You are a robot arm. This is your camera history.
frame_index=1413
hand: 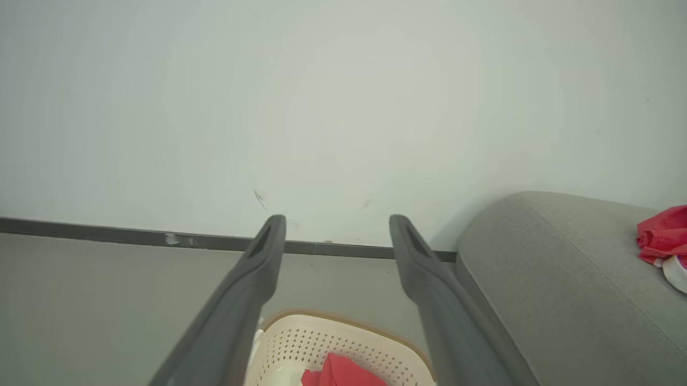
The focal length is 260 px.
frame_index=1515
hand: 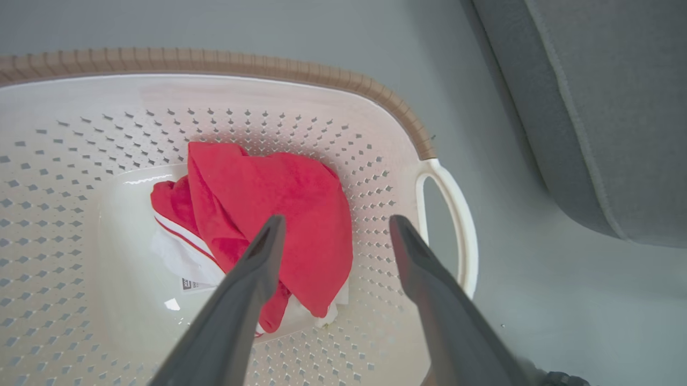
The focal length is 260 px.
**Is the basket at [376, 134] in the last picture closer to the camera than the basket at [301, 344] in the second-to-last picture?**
Yep.

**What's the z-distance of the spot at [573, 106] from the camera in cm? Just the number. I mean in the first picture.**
53.8

